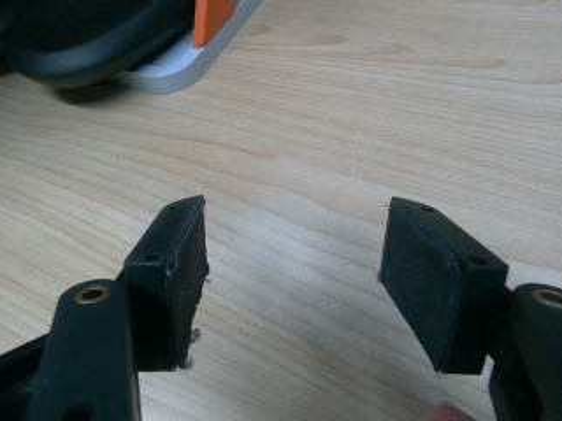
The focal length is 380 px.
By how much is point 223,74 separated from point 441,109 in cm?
11.9

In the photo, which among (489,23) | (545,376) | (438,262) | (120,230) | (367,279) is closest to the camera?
(545,376)

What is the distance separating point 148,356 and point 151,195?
0.384 ft

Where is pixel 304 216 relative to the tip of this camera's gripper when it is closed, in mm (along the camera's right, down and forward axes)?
(8, -4, 51)

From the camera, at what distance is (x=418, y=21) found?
226mm

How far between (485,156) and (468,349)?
11.8cm

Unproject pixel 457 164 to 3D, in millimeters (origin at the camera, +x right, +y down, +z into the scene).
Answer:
(76, -20, 169)

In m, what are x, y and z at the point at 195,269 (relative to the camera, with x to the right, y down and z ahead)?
(-0.020, 0.014, 0.090)

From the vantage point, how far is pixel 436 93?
0.193m

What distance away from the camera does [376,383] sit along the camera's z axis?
0.126 metres

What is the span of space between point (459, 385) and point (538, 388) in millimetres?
78

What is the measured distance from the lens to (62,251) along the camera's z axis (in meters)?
0.166

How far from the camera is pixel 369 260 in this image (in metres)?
0.150

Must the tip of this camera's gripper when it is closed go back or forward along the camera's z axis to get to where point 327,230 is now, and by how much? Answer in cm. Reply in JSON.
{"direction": "forward", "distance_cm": 4.6}

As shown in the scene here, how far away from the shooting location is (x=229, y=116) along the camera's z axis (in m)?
0.201

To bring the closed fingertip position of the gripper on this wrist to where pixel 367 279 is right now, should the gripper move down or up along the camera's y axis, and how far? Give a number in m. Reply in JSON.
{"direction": "down", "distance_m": 0.020}

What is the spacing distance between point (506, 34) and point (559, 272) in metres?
0.139

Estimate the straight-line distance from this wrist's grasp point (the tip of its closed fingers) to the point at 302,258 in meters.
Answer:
0.043

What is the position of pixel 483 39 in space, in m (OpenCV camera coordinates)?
(0.109, -0.092, 0.211)

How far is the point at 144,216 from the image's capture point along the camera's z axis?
0.173 metres

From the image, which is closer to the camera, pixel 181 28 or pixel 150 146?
pixel 150 146

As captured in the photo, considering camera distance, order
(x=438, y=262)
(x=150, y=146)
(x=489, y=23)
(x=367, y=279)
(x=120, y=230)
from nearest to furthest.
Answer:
(x=438, y=262), (x=367, y=279), (x=120, y=230), (x=150, y=146), (x=489, y=23)

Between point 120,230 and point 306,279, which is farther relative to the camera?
point 120,230

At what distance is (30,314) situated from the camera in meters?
0.151

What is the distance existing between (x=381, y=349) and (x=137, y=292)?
93 millimetres

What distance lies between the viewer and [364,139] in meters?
0.182

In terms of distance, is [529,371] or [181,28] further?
[181,28]
